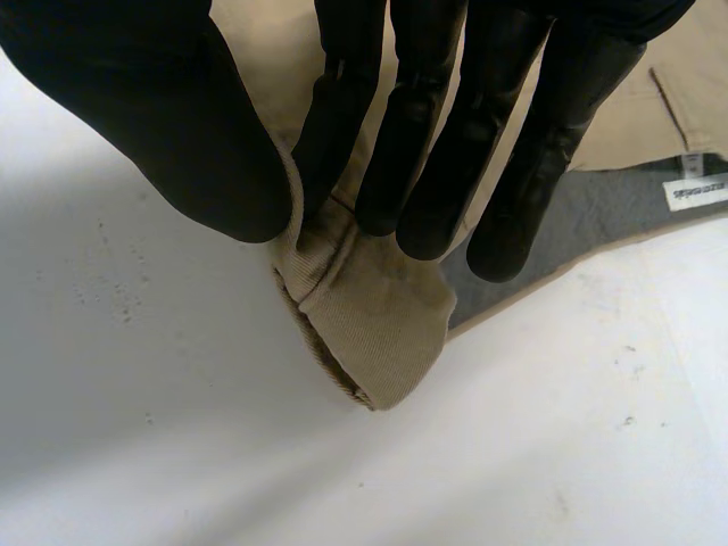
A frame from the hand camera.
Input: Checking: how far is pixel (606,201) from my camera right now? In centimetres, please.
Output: 23.0 centimetres
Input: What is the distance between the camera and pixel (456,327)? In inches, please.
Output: 7.3 inches
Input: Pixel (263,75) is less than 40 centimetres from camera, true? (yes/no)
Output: Yes
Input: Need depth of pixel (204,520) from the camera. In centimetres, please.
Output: 14.0 centimetres
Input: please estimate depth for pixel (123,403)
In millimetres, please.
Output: 138 millimetres
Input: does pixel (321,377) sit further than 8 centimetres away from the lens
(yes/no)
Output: Yes
